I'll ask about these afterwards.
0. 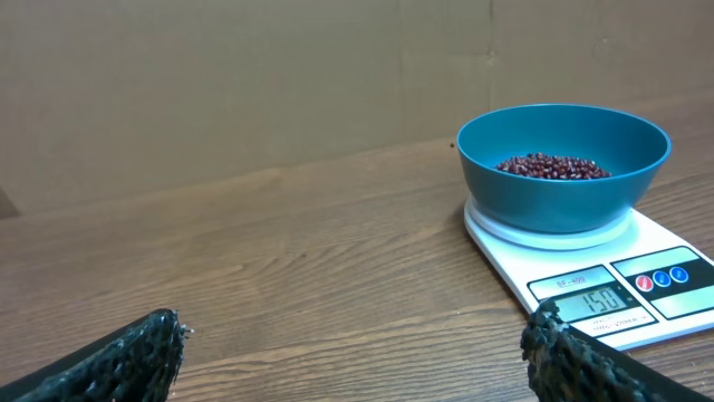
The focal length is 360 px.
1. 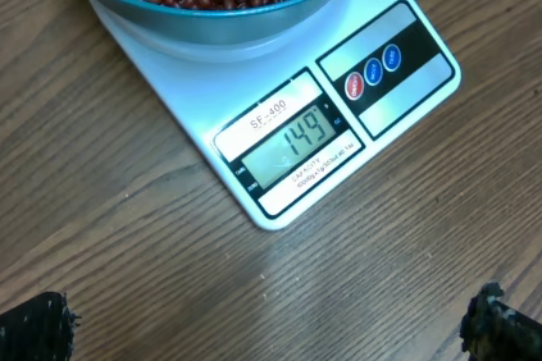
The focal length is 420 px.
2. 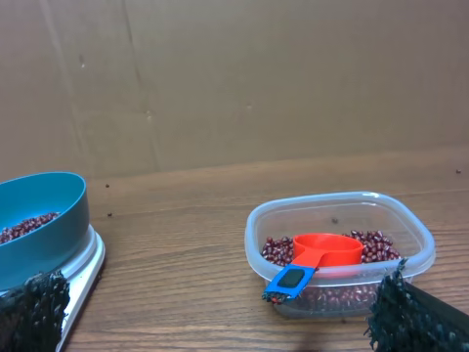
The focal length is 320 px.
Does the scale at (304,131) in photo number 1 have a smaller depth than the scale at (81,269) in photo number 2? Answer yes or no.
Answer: Yes
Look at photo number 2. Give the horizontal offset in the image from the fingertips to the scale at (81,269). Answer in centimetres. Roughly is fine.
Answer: 16 cm left
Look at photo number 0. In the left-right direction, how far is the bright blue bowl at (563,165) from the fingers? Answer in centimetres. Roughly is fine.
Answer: 21 cm right
